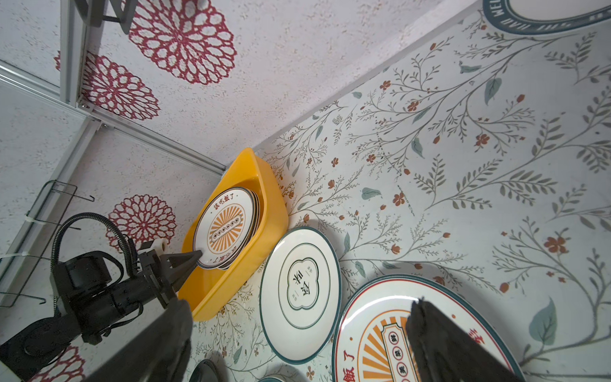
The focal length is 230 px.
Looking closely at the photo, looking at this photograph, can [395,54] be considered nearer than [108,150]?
Yes

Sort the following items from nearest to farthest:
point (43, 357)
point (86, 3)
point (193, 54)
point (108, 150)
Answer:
point (86, 3), point (43, 357), point (193, 54), point (108, 150)

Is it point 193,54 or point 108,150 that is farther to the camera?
point 108,150

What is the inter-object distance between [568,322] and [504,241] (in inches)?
2.53

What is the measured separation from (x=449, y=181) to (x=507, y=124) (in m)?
0.077

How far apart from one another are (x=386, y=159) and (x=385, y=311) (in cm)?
18.6

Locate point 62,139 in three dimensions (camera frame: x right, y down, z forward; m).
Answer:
(-0.616, -0.122, 0.573)

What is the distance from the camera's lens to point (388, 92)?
1.225 ft

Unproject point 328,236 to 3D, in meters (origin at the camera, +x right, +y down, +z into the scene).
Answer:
(0.037, 0.068, 0.368)

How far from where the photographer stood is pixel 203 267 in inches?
20.29

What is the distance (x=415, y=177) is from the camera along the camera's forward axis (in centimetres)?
29.5

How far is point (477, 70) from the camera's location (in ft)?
0.921

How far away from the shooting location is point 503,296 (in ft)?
0.670

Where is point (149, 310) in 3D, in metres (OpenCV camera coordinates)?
(-0.428, 0.305, 0.634)

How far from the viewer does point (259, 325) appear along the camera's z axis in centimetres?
41.9

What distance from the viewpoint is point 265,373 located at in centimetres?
37.2

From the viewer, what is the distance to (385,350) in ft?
0.833

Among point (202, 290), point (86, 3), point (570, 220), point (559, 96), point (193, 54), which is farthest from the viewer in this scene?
point (202, 290)

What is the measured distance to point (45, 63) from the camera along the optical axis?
1.653ft

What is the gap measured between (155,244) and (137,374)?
0.552 meters

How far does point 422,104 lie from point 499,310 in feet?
0.797

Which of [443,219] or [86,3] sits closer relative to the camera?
[443,219]

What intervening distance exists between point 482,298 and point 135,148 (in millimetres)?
856
